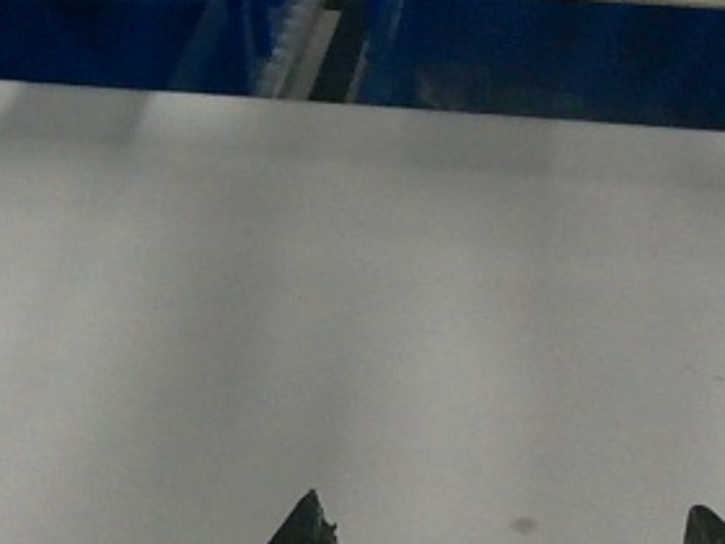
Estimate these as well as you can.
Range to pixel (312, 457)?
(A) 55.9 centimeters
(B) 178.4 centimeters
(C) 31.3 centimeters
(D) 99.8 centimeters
(C) 31.3 centimeters

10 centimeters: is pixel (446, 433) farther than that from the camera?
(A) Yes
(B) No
(A) Yes

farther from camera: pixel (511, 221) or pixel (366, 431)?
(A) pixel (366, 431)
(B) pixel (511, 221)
(B) pixel (511, 221)

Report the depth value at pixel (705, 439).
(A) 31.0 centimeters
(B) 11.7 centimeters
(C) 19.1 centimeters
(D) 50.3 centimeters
(A) 31.0 centimeters

